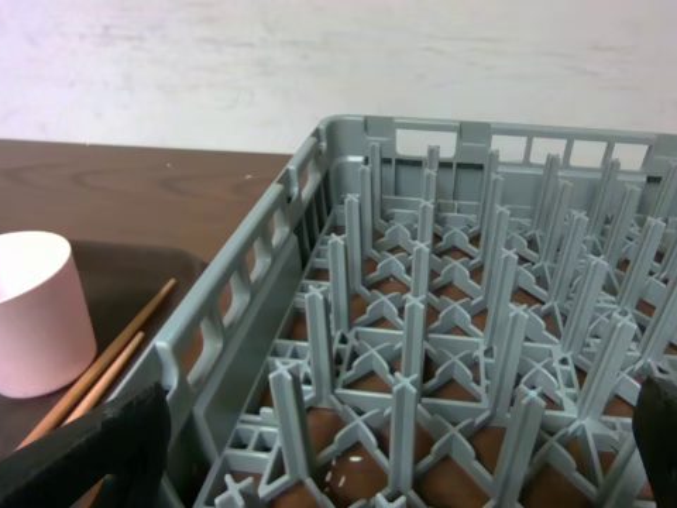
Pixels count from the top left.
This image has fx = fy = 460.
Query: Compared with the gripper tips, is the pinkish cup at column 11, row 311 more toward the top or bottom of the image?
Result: Top
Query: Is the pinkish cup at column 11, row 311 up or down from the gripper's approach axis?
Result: down
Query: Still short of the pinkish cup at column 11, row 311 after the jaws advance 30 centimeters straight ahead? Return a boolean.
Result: False
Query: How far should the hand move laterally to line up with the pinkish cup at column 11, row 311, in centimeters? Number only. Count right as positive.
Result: -20.8
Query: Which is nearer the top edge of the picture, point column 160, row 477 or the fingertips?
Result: The fingertips
